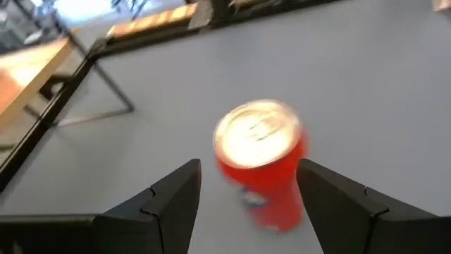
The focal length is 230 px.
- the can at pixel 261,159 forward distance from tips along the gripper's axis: 0.026 meters
